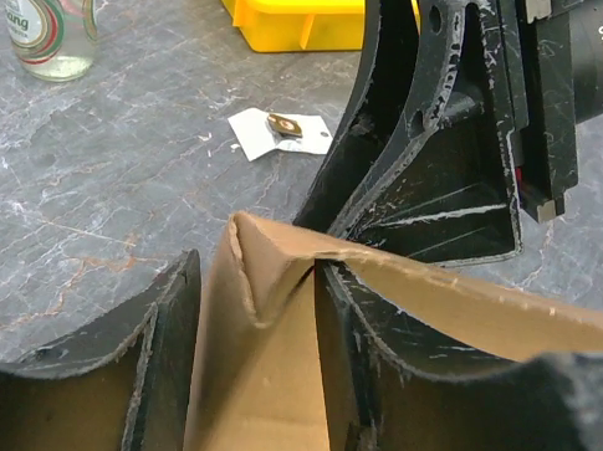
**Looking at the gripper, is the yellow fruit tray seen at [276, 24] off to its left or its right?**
right

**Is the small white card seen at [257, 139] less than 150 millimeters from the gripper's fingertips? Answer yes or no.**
No

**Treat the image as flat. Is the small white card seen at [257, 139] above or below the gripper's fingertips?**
Above

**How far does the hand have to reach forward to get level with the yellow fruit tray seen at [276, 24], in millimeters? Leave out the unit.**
344

